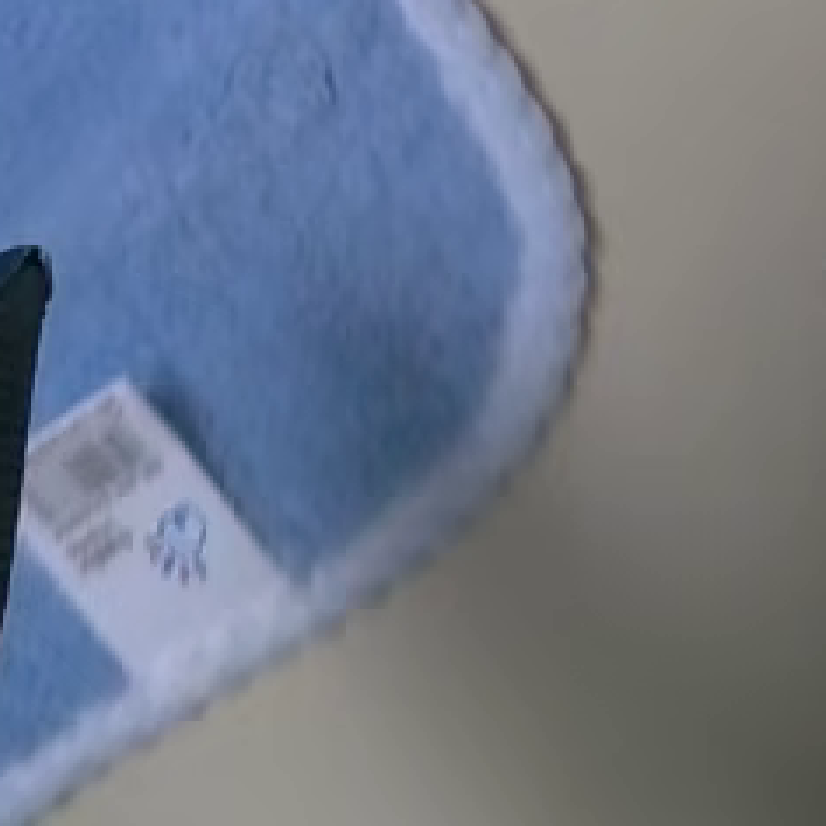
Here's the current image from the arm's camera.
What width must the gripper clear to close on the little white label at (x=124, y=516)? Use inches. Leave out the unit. 0.9
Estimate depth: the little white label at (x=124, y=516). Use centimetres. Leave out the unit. 17.9
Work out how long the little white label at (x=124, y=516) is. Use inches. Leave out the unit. 1.3
